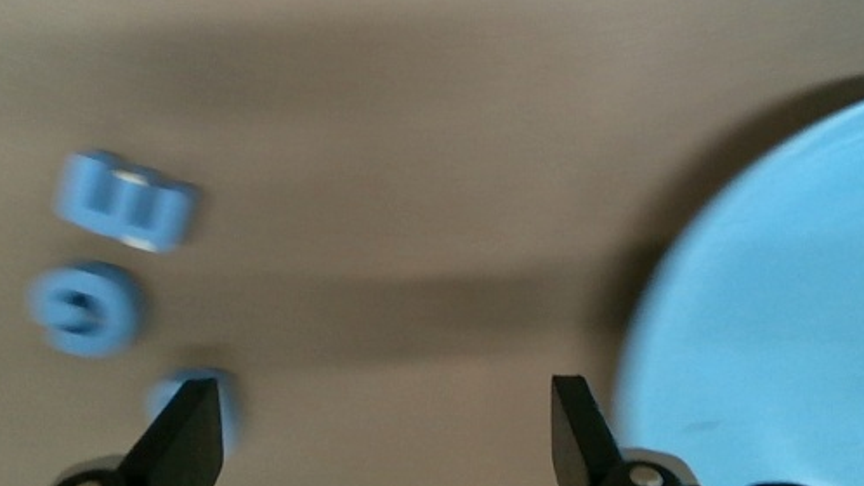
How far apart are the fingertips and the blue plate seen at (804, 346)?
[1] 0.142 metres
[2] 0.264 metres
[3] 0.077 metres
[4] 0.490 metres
[1] 0.142 metres
